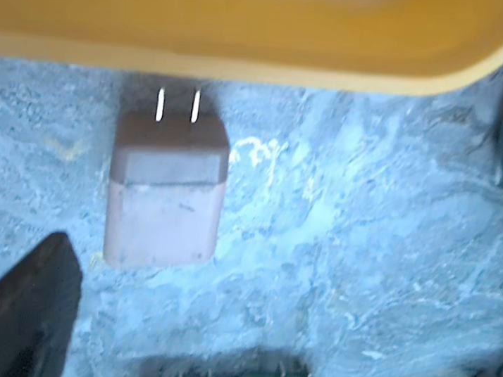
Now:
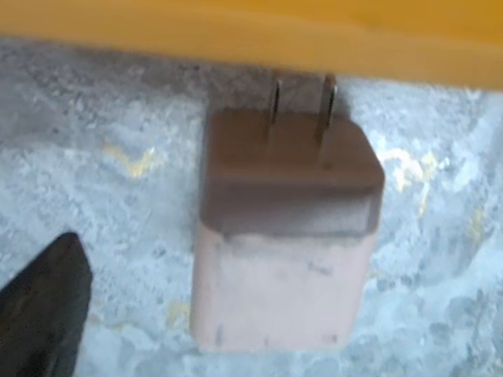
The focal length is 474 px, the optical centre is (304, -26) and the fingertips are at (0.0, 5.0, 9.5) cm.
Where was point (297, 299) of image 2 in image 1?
[173, 228]
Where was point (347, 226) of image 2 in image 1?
[205, 177]
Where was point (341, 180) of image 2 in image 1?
[200, 148]
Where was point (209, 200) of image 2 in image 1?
[116, 166]
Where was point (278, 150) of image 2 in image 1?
[162, 133]
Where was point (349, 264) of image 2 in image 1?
[206, 204]
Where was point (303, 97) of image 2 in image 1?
[184, 102]
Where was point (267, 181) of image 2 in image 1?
[152, 150]
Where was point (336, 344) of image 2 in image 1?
[202, 262]
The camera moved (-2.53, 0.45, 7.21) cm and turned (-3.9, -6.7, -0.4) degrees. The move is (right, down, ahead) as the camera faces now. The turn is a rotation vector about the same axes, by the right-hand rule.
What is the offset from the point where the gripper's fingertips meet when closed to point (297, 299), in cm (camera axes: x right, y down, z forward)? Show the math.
Match in image 1: (173, 228)
Lens distortion: small
With the camera's turn undone = (173, 228) rotated by (3.9, 6.7, 0.4) degrees = (233, 182)
Shift in y = 182 - 299 = -117 px
Pixels from centre = 182 - (-26) = 208 px
Depth = (focal length * move down - pixels from centre * move ahead) / shift = (474 * 0.45 - 208 * 7.21) / (-117) = (213.3 - 1499.68) / (-117) = -1286.38 / (-117) = 11.0 cm
Right of the camera ≈ -0.1 cm
Down from the camera ≈ 7.1 cm
From the fingertips = (right, down, depth) - fingertips = (-0.1, 7.1, 11.0) - (0.0, 5.0, 9.5) = (-0.1, 2.1, 1.5) cm
Between the fingers? no
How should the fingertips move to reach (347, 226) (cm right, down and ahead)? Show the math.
Match in image 1: (205, 177)
Lens distortion: small
With the camera's turn undone = (205, 177) rotated by (3.9, 6.7, 0.4) degrees = (262, 136)
Shift in y = 136 - 226 = -90 px
Pixels from centre = 136 - (-26) = 162 px
Depth = (focal length * move down - pixels from centre * move ahead) / shift = (474 * 0.45 - 162 * 7.21) / (-90) = (213.3 - 1168.02) / (-90) = -954.72 / (-90) = 10.6 cm
Right of the camera ≈ 1.0 cm
Down from the camera ≈ 5.3 cm
From the fingertips = (right, down, depth) - fingertips = (1.0, 5.3, 10.6) - (0.0, 5.0, 9.5) = (1.0, 0.3, 1.1) cm
Between the fingers? maybe
